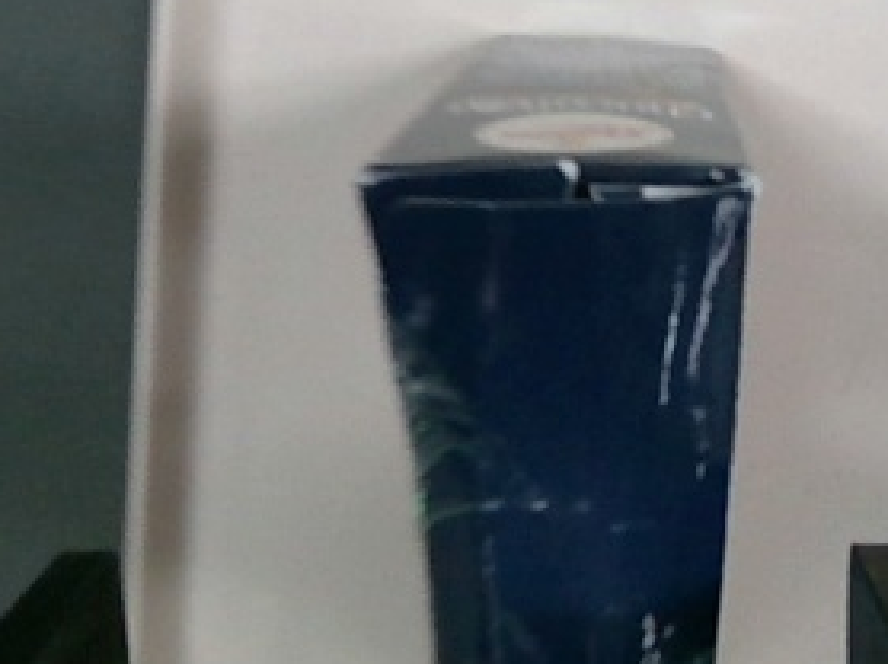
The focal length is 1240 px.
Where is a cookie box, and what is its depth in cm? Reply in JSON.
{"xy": [560, 394], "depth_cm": 12.4}
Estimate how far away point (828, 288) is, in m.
0.223
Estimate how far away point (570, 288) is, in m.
0.122
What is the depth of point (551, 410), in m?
0.124
